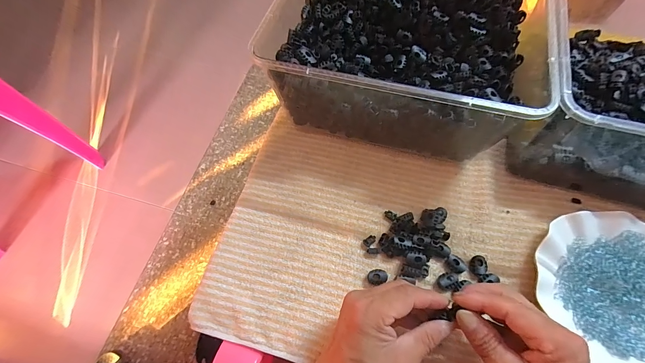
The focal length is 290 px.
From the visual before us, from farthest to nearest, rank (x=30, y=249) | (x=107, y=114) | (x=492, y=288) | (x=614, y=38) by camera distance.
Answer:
(x=107, y=114), (x=30, y=249), (x=614, y=38), (x=492, y=288)

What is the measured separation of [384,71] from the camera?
398 millimetres

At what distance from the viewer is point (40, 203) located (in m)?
0.950

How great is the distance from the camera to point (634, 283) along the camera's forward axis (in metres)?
0.305

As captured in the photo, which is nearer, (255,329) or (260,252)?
(255,329)

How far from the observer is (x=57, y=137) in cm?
94.6

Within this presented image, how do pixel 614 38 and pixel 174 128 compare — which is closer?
pixel 614 38

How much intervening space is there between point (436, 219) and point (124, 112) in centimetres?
121.5

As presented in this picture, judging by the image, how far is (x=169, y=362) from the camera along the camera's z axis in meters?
0.747

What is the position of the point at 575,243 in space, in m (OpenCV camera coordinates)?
(0.286, 0.070, 0.328)

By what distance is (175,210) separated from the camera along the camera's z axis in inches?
36.23

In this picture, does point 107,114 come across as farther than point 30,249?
Yes

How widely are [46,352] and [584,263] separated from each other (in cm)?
113.0

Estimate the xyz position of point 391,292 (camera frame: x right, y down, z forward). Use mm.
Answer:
(60, 96, 251)

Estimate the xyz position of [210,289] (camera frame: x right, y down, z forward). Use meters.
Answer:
(-0.131, 0.126, 0.338)

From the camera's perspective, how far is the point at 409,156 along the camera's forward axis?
0.401 metres

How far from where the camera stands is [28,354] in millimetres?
718

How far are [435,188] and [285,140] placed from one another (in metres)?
0.218

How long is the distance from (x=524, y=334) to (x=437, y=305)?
0.208ft

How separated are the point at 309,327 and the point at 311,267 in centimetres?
6.5

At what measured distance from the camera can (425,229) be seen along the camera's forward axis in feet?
1.142

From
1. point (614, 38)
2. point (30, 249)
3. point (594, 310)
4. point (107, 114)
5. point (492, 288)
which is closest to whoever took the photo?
point (492, 288)

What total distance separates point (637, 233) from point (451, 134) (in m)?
0.232
